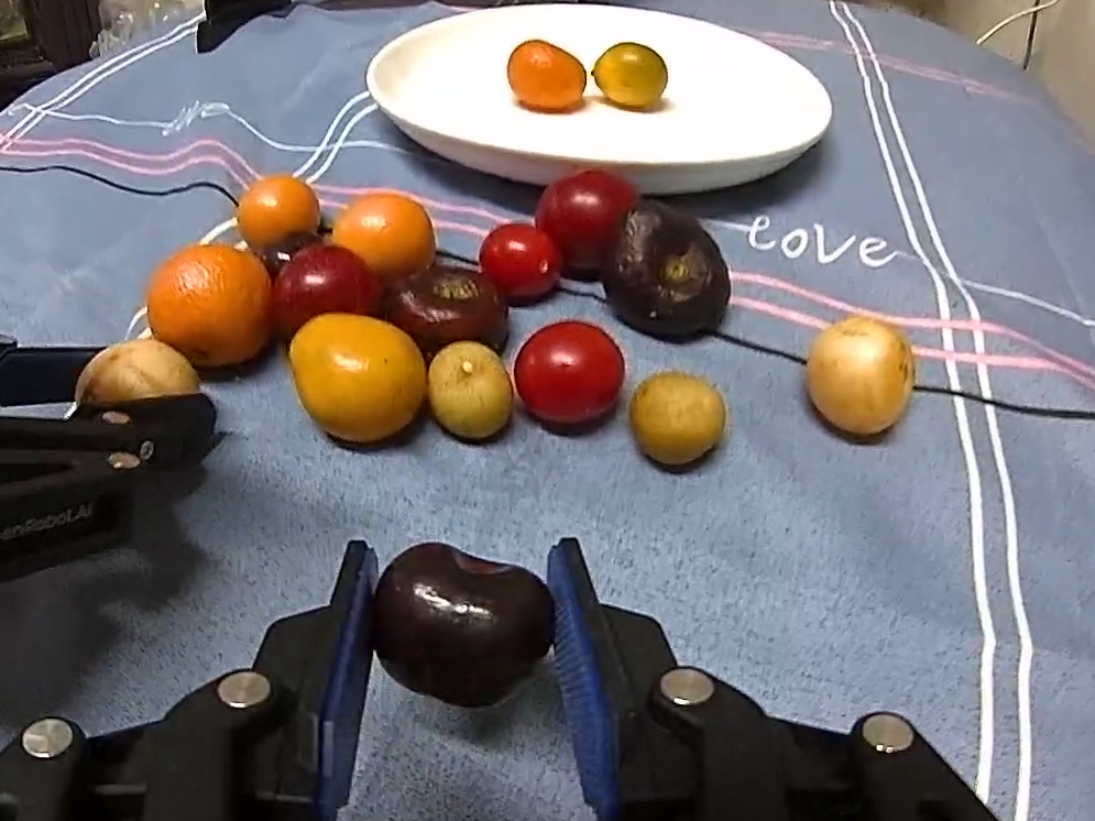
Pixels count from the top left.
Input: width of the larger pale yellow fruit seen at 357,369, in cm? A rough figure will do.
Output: About 4 cm
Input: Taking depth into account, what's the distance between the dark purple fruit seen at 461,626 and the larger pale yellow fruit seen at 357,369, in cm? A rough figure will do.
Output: About 10 cm
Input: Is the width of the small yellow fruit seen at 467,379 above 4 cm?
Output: No
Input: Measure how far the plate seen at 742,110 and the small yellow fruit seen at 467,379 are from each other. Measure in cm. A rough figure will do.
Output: About 27 cm
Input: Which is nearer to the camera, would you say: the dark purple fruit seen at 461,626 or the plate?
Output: The dark purple fruit
